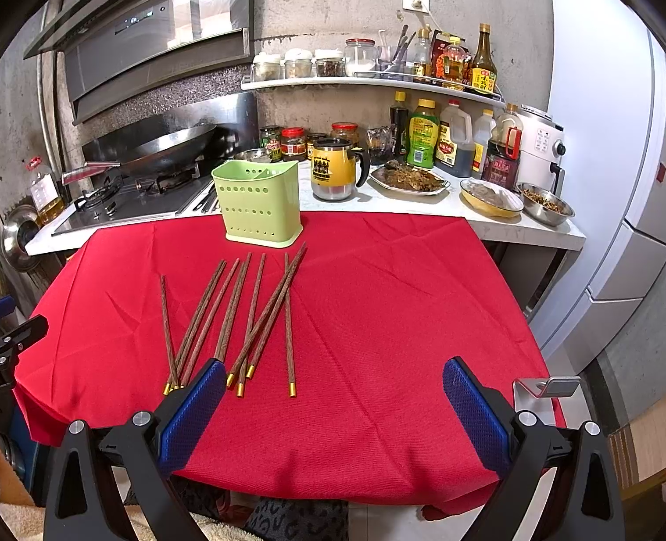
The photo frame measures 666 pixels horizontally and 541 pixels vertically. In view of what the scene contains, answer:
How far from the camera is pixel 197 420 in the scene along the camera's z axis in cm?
7.8

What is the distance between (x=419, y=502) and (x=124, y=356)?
16.16 inches

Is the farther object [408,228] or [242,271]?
[408,228]

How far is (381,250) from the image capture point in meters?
0.457

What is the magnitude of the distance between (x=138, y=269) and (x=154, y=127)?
0.741m

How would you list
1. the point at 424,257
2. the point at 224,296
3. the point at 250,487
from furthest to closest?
the point at 424,257 > the point at 224,296 > the point at 250,487

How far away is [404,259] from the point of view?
438mm

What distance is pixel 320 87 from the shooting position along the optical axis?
0.743 metres

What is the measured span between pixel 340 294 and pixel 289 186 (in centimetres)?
19.2

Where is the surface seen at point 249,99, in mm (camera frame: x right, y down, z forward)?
(-283, -586, 757)

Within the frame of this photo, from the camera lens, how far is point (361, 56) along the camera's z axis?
595 mm

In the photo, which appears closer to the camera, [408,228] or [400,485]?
[400,485]

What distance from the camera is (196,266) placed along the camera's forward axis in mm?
428

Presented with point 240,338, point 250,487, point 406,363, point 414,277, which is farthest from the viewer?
point 414,277

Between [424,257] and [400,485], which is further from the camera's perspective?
[424,257]

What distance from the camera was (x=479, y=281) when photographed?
39.7 centimetres

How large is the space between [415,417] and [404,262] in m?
0.254

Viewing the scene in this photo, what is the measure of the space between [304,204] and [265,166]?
16.0 centimetres

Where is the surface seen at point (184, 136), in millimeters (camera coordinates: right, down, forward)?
(-525, -482, 768)

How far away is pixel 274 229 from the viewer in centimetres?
44.6

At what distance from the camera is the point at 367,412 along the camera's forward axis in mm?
248

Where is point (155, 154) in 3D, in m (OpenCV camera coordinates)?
(-0.465, -0.312, 0.550)

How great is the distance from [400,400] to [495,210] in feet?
1.718
